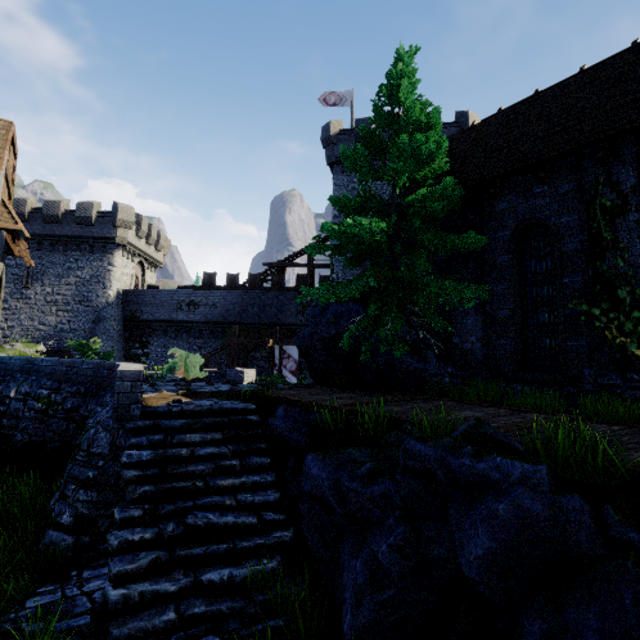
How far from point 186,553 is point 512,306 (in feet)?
30.5

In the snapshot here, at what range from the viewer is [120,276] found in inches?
1346

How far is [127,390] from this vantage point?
7.11 meters

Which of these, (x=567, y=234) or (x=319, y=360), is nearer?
(x=567, y=234)

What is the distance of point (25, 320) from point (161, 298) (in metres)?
10.2

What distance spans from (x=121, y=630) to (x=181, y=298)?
3143cm

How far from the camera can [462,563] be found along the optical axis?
12.1 feet

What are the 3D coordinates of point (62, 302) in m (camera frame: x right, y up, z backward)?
(-20.36, 1.53, -32.90)

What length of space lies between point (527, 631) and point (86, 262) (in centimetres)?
3696

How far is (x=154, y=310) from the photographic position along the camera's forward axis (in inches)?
1352

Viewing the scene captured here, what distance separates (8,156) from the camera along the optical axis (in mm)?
15492

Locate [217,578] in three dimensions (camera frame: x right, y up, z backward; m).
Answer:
(-1.21, -3.06, -5.22)

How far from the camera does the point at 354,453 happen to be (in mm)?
5241

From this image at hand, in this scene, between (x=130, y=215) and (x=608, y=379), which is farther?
(x=130, y=215)

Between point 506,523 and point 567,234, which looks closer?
point 506,523

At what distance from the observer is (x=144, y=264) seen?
3918 cm

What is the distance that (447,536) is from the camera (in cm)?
398

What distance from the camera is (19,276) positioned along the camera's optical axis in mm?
32816

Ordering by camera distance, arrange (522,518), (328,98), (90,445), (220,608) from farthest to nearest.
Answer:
(328,98), (90,445), (220,608), (522,518)

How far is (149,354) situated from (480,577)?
114ft

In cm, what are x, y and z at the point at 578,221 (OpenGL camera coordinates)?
(623, 239, -960)

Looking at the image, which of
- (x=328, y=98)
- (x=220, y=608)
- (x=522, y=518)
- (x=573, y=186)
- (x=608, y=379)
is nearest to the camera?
(x=522, y=518)

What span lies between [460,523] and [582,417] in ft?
14.9
